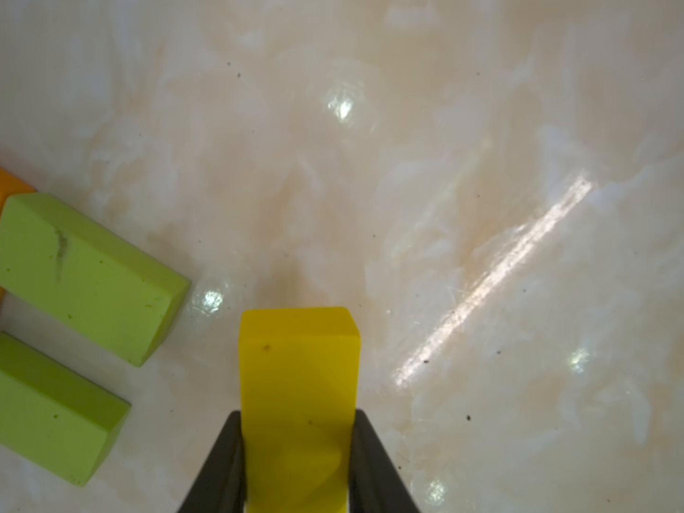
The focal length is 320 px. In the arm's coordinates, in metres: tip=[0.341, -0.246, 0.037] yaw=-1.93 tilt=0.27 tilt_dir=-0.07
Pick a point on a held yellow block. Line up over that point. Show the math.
Held yellow block: pixel (298, 406)
Where the gripper would land: (299, 430)
Gap right in the picture ≈ 0.001 m
Gap up in the picture ≈ 0.017 m
Picture right, in the arm's axes = (cos(yaw), sin(yaw)) = (cos(-1.93), sin(-1.93)) = (-0.352, -0.936)
Picture up, in the arm's axes = (-sin(yaw), cos(yaw)) = (0.936, -0.352)
Move = gap right × picture right + gap up × picture up = 0.001 × (-0.352, -0.936) + 0.017 × (0.936, -0.352) = (0.016, -0.007) m
Goal = tip + move = (0.341, -0.246) + (0.016, -0.007) = (0.357, -0.253) m
Length of the move = √(0.016² + (-0.007)²) = 0.017 m
Lined up to begin with (within 0.02 m)? 0.017 < 0.02, so yes
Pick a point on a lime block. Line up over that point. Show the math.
Lime block: pixel (83, 274)
Where the gripper would land: (299, 430)
Gap right in the picture ≈ -0.072 m
Gap up in the picture ≈ 0.040 m
Picture right, in the arm's axes = (cos(yaw), sin(yaw)) = (cos(-1.93), sin(-1.93)) = (-0.352, -0.936)
Picture up, in the arm's axes = (-sin(yaw), cos(yaw)) = (0.936, -0.352)
Move = gap right × picture right + gap up × picture up = -0.072 × (-0.352, -0.936) + 0.040 × (0.936, -0.352) = (0.063, 0.053) m
Goal = tip + move = (0.341, -0.246) + (0.063, 0.053) = (0.404, -0.193) m
Length of the move = √(0.063² + 0.053²) = 0.082 m
Lined up to begin with (within 0.02 m)? 0.082 ≥ 0.02, so no
